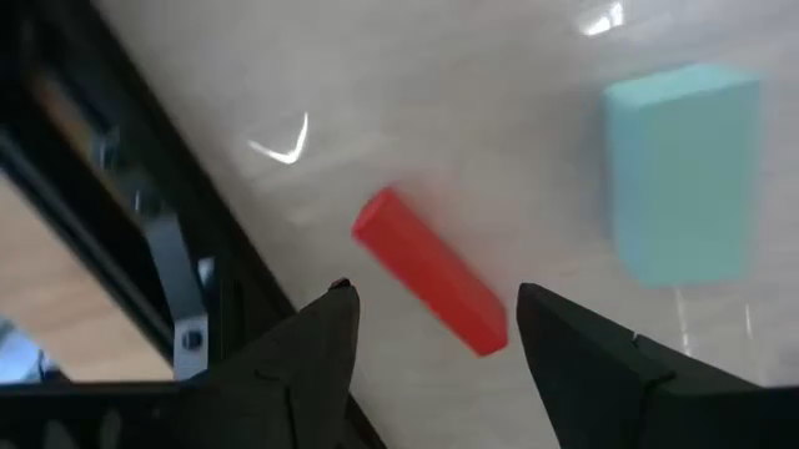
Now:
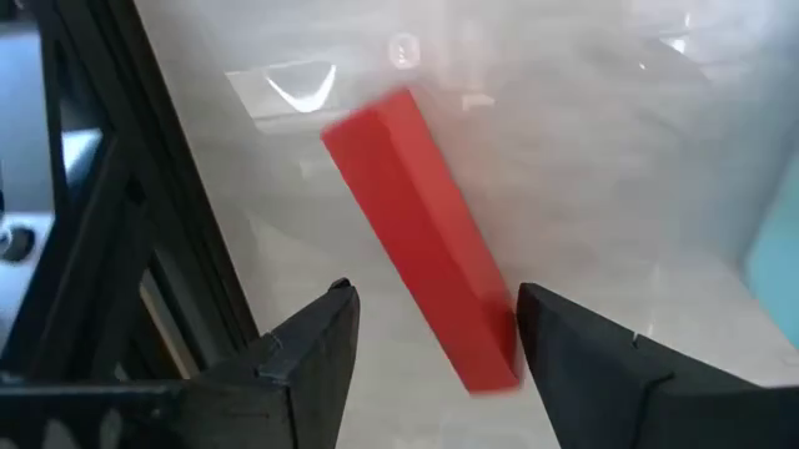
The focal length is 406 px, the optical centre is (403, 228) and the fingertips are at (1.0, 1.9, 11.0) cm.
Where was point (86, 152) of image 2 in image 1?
[208, 272]
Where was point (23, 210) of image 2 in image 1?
[185, 316]
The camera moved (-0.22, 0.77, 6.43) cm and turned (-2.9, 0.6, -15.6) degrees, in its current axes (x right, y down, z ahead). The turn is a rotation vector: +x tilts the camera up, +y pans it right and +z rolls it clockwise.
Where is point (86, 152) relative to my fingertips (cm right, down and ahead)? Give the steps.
In image 1: (208, 272)
Lens distortion: small
With the camera's turn undone = (208, 272) rotated by (2.9, -0.6, 15.6) degrees = (201, 197)
Parallax in x = 201 - 86 = 115 px
Pixels from centre = 201 - 403 = -202 px
Depth = (focal length * move right - pixels from centre * move ahead) / parallax = (406 * (-0.22) - (-202) * 6.43) / 115 = (-89.32 - (-1298.86)) / 115 = 1209.54 / 115 = 10.5 cm
Right of the camera = (x - centre x) * depth / focal length = (86 - 403) * 10.5 / 406 = -8.2 cm
Down from the camera = (y - centre y) * depth / focal length = (152 - 228) * 10.5 / 406 = -2.0 cm
Offset = (right, down, depth) - fingertips = (-8.2, -2.0, 10.5) - (1.0, 1.9, 11.0) = (-9.2, -3.9, -0.5) cm
Would the fingertips close on that exact spot? no
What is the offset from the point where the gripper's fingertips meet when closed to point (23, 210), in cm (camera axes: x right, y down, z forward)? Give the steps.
In image 1: (185, 316)
Lens distortion: small
With the camera's turn undone = (185, 316) rotated by (2.9, -0.6, 15.6) degrees = (168, 233)
Parallax in x = 168 - 23 = 145 px
Pixels from centre = 168 - 403 = -235 px
Depth = (focal length * move right - pixels from centre * move ahead) / parallax = (406 * (-0.22) - (-235) * 6.43) / 145 = (-89.32 - (-1511.05)) / 145 = 1421.73 / 145 = 9.8 cm
Right of the camera = (x - centre x) * depth / focal length = (23 - 403) * 9.8 / 406 = -9.2 cm
Down from the camera = (y - centre y) * depth / focal length = (210 - 228) * 9.8 / 406 = -0.4 cm
Offset = (right, down, depth) - fingertips = (-9.2, -0.4, 9.8) - (1.0, 1.9, 11.0) = (-10.2, -2.3, -1.2) cm
Would the fingertips close on that exact spot? no
